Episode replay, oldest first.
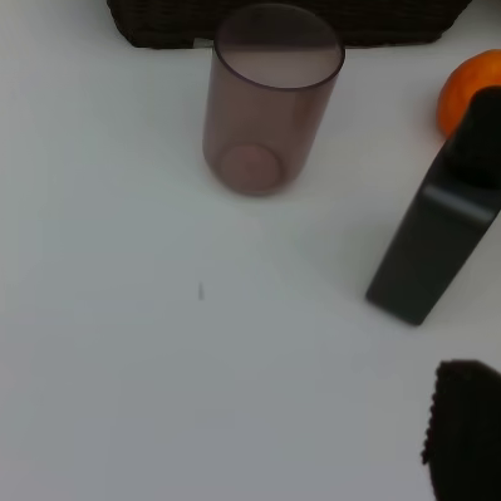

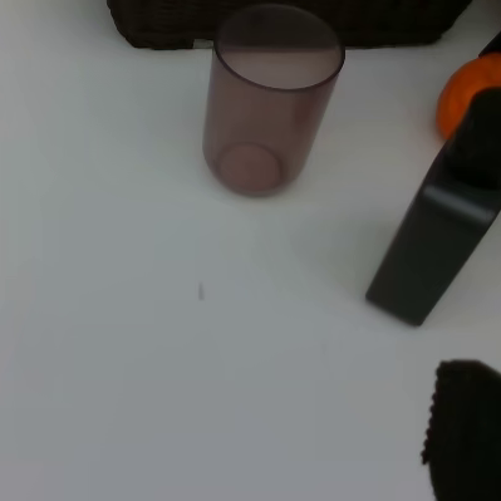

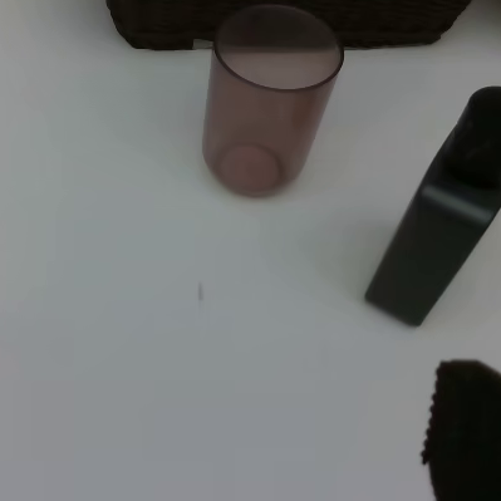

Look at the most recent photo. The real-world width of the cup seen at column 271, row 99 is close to 6.4 centimeters.
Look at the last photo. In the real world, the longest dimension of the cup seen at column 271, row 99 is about 11.1 centimeters.
